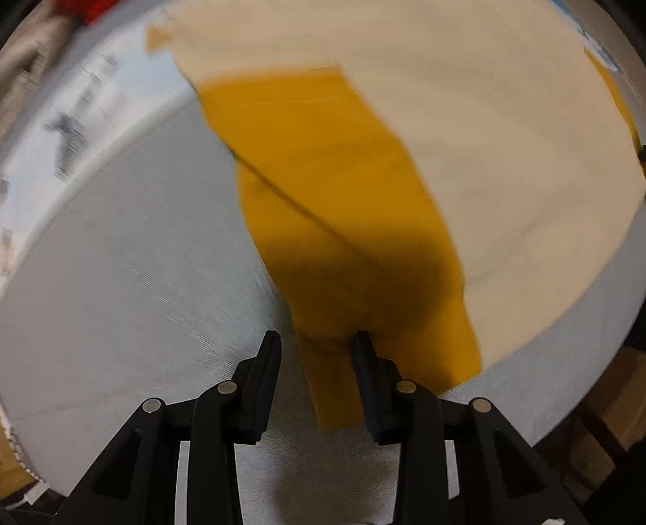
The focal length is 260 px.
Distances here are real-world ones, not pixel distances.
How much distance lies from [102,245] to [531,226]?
0.303 meters

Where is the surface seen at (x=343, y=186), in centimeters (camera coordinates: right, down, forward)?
(1.1, -3.9, 12.9)

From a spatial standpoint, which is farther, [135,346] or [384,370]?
[135,346]

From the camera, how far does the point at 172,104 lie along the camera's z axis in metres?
0.154

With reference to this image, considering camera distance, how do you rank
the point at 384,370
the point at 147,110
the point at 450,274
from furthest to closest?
the point at 147,110 > the point at 450,274 > the point at 384,370

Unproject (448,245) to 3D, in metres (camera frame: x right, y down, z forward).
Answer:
(0.067, -0.009, 0.126)

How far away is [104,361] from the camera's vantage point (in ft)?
0.450

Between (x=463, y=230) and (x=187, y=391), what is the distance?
7.64 inches

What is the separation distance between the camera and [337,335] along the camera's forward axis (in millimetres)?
124

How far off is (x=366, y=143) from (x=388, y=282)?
0.076m

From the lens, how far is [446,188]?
12.9cm

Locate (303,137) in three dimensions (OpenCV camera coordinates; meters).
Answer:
(-0.010, -0.070, 0.132)

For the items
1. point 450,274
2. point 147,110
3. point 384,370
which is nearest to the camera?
point 384,370

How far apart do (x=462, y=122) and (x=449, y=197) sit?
0.055 meters

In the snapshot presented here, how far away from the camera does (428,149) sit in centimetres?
12.9

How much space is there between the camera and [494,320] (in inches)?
4.86

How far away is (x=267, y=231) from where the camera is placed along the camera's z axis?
13.4 centimetres

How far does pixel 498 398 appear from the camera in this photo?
0.399ft

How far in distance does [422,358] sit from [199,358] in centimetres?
12.9

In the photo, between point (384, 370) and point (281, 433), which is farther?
point (281, 433)

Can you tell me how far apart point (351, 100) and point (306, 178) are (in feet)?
0.202

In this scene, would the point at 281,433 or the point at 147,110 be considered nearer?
the point at 281,433

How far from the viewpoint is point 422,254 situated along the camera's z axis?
4.89 inches
